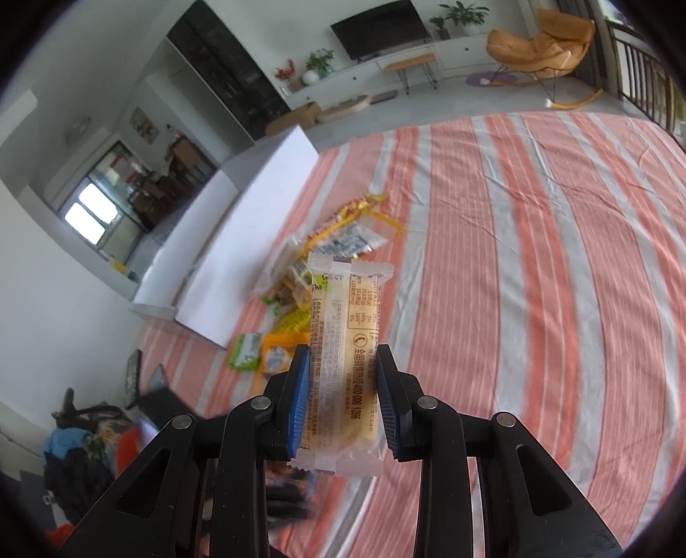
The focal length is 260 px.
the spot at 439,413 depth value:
2.8 in.
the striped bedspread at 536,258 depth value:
9.0 in.
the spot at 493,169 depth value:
12.7 in.
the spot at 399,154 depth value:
18.0 in.
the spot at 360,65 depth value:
82.0 in.
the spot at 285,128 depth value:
103.7 in.
